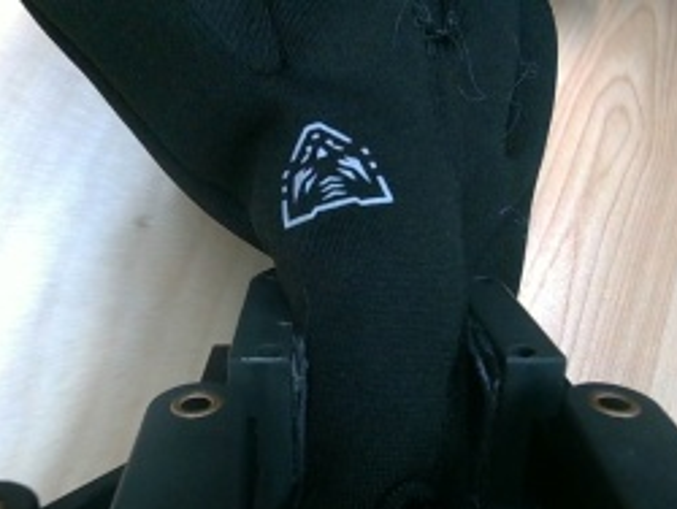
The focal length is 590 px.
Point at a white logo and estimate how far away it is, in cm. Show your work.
Location: (339, 177)
Opposite edges: (282, 180), (374, 157)
Apparent size = sqrt((374 - 282)^2 + (180 - 157)^2) = 95 px
Physical size ≈ 1.5 cm
Depth = focal length * physical size / apparent size = 590 * 1.5 / 95 = 9.3 cm
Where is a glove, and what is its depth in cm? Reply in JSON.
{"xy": [366, 93], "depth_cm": 9.5}
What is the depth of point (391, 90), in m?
0.095
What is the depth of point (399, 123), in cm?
9.4
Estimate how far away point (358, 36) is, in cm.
9.5
